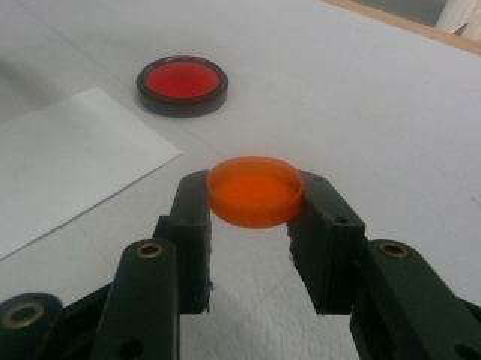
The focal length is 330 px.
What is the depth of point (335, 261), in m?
0.07
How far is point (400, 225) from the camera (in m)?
0.17
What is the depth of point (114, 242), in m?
0.16
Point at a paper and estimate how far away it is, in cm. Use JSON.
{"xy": [6, 183], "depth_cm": 18.4}
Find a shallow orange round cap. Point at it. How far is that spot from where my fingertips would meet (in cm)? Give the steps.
Where the fingertips would meet: pixel (247, 198), depth ≈ 11.2 cm
Shallow orange round cap: pixel (254, 183), depth ≈ 8.7 cm
Forward = object depth − fingertip depth = 8.7 − 11.2 = -2.5 cm
Right of the fingertips ≈ 0.0 cm
Down from the fingertips ≈ -0.5 cm
Total distance = √(forward² + right² + down²) = √((-2.5)² + 0.0² + (-0.5)²) = 2.5 cm
